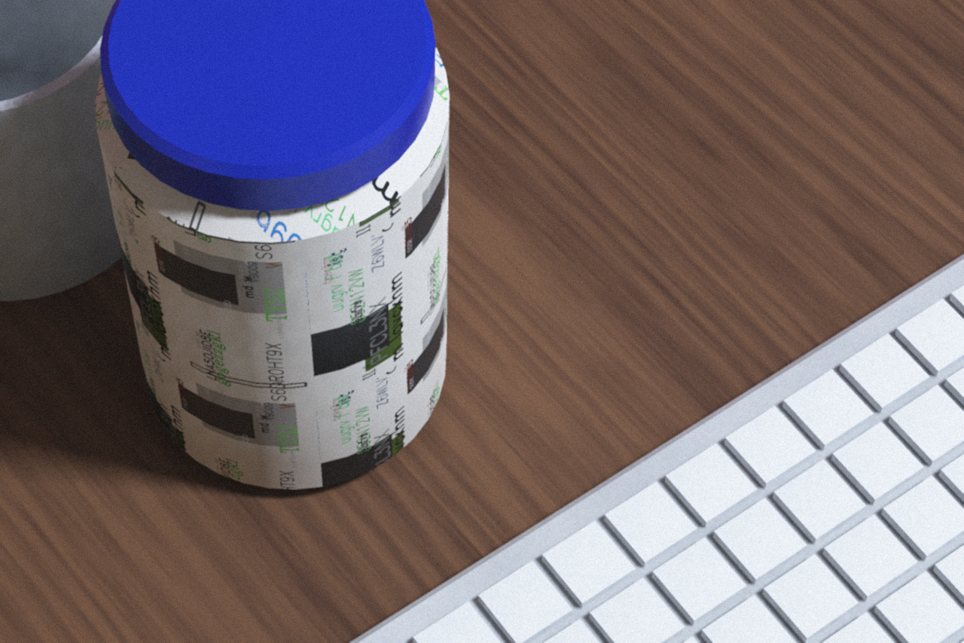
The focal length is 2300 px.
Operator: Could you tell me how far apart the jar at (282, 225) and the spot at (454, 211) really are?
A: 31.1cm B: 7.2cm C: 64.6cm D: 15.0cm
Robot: D: 15.0cm
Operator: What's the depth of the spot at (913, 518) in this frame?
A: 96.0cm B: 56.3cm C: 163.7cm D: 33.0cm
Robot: B: 56.3cm
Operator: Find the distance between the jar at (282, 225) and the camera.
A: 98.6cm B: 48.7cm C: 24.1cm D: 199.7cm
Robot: B: 48.7cm
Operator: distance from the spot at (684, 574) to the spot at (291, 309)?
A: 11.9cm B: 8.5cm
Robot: A: 11.9cm
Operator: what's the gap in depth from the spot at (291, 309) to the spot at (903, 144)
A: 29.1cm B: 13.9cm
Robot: B: 13.9cm
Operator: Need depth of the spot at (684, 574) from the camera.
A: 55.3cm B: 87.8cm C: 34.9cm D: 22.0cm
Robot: A: 55.3cm
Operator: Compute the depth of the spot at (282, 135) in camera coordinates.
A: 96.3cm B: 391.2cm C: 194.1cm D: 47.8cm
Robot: D: 47.8cm
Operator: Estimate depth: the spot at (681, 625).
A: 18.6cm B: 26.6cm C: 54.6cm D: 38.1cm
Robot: C: 54.6cm
